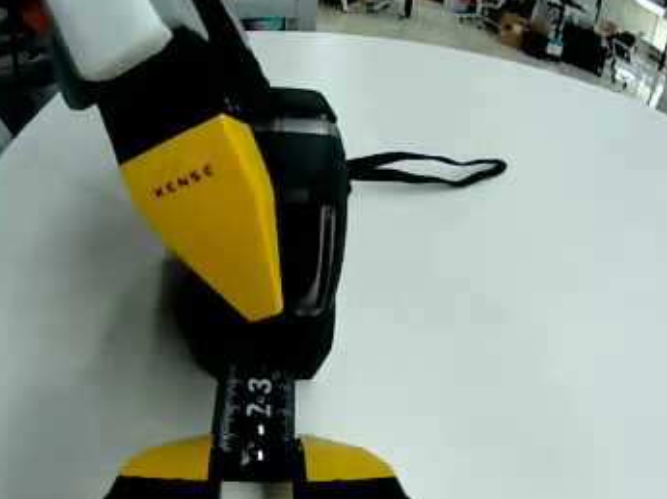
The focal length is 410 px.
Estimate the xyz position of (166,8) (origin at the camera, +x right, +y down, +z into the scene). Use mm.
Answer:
(-30, -47, 64)

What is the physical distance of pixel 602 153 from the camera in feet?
1.152

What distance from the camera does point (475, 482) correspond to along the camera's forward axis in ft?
0.409

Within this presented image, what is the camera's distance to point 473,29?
3931 mm

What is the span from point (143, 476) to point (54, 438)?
68 millimetres

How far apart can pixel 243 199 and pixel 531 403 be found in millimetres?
145

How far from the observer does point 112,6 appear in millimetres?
58

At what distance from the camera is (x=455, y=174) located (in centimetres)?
26.5

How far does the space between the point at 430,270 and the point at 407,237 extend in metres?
0.024

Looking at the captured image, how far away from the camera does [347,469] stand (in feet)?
0.284

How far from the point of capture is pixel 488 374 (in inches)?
6.25

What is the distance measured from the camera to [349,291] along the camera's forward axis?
18.1cm

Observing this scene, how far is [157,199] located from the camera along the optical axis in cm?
7.8

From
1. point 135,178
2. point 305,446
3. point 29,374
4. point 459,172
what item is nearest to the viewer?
point 135,178

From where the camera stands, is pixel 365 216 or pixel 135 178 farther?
pixel 365 216

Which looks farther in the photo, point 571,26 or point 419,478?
point 571,26

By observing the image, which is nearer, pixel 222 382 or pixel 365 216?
pixel 222 382

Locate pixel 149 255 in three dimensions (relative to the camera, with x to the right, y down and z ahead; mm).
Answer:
(-87, 3, 179)

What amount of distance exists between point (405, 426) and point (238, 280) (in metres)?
0.090

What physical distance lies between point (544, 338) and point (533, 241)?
71 millimetres

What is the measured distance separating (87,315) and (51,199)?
0.099 m

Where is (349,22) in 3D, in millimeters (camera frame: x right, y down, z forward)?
(225, -2085, 3356)

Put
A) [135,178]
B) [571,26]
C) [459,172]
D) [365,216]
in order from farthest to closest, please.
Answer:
[571,26], [459,172], [365,216], [135,178]
